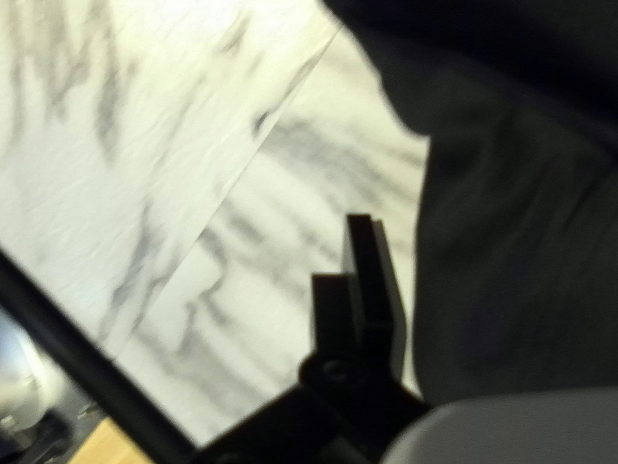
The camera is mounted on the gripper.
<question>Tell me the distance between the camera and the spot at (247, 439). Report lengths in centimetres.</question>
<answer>9.6</answer>
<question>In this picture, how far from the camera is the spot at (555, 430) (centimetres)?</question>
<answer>7.4</answer>
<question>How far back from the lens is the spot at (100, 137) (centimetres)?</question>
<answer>29.9</answer>
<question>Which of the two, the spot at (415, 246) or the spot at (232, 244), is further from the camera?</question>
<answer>spot at (232, 244)</answer>
